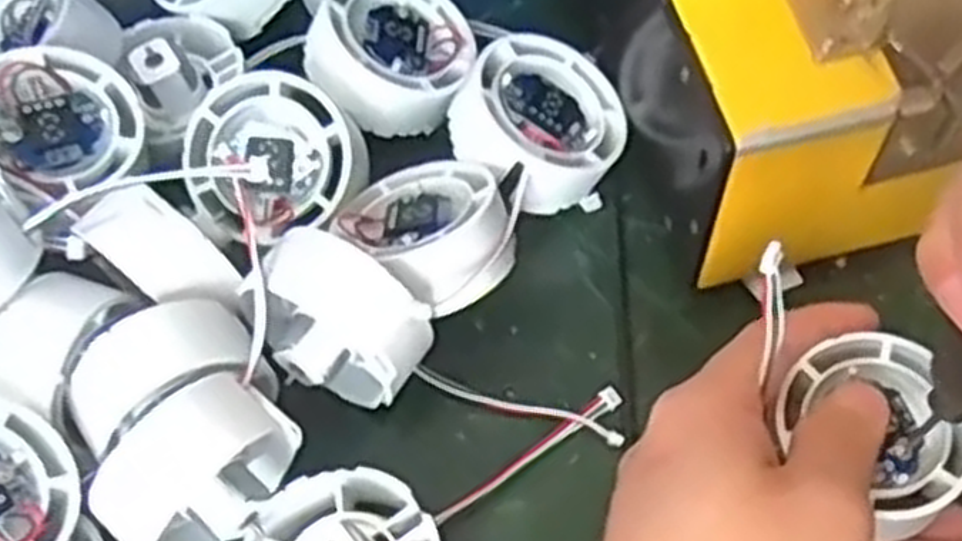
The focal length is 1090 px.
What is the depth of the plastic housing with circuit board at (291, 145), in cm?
35.0
